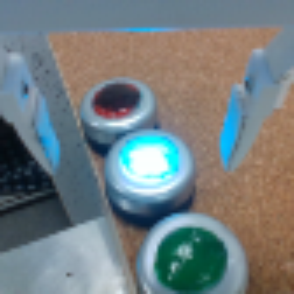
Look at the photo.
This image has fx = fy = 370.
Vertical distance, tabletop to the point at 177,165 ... 1.6 inches.
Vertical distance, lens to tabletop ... 9.6 inches.
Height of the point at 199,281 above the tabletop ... 1.6 inches.
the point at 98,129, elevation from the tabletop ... 1.3 inches.
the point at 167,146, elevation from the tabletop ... 1.7 inches.
